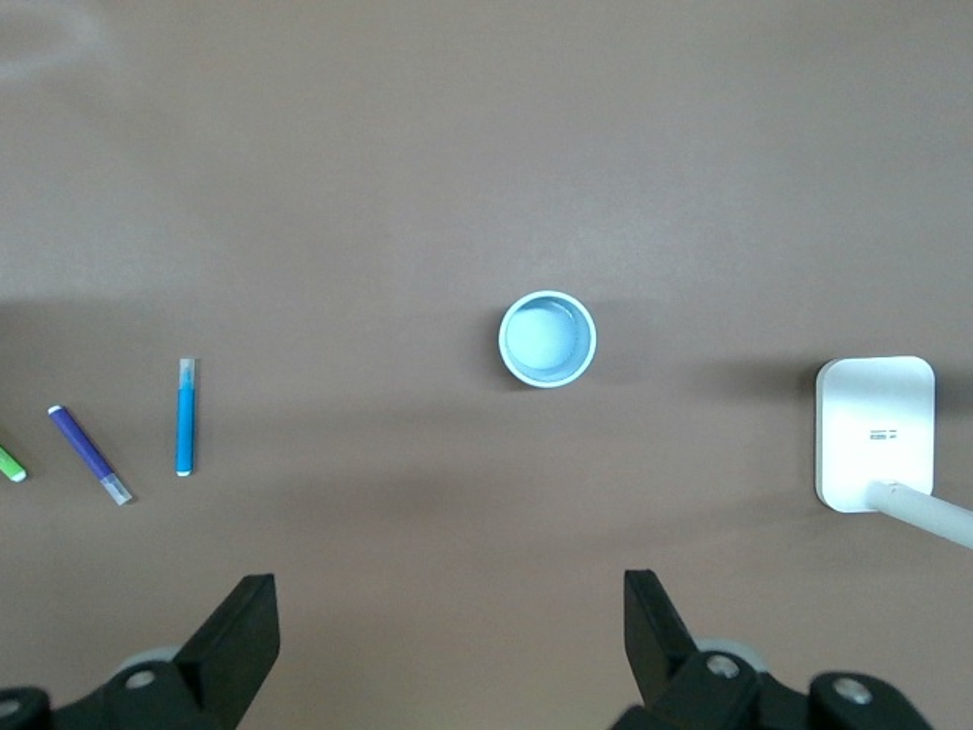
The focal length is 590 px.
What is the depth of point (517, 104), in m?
0.62
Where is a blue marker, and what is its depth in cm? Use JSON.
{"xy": [58, 414], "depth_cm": 64.9}
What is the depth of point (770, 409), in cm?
64.7
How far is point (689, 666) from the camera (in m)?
0.11
